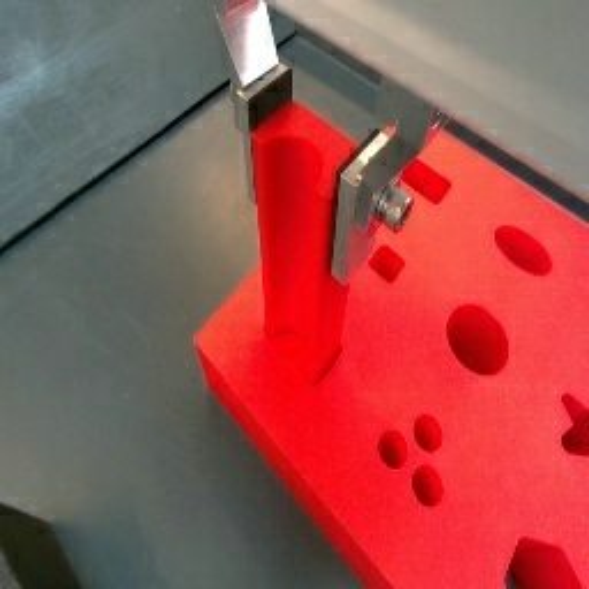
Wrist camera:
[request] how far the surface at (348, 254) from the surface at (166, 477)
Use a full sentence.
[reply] Going straight from the surface at (348, 254) to the surface at (166, 477) covers 161 mm.
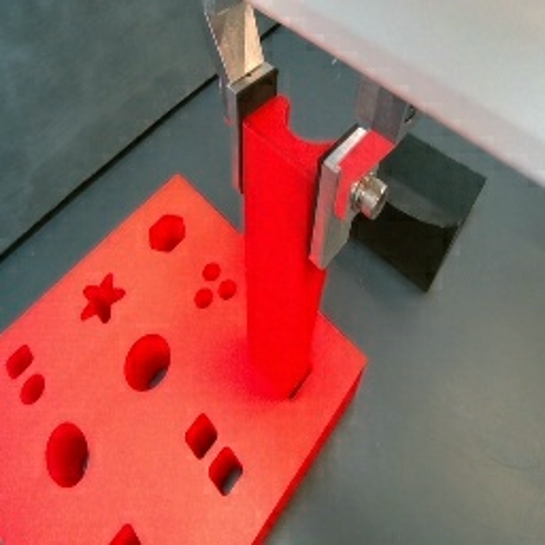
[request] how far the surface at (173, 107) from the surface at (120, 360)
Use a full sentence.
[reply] Going straight from the surface at (173, 107) to the surface at (120, 360) covers 312 mm.
